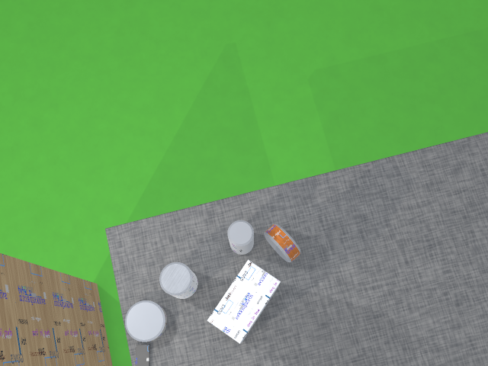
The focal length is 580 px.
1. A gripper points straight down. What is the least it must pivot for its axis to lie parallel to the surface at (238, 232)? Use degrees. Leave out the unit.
90
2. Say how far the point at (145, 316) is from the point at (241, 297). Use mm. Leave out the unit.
296
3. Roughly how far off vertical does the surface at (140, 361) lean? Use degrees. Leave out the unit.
90
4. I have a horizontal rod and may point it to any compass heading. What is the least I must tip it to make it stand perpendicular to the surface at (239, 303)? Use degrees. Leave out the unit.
90
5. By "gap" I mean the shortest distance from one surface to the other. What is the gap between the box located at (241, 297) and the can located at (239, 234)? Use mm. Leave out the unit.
42
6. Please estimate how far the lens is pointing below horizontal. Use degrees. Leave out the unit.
75
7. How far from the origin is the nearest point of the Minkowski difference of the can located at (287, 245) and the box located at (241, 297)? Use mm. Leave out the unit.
63
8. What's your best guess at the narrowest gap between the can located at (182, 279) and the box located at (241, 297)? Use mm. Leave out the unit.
74
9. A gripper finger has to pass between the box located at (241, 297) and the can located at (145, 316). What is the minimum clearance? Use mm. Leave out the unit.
104
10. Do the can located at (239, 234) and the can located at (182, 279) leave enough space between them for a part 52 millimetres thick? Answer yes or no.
Yes.
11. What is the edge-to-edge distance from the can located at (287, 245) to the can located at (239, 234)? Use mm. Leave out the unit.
23
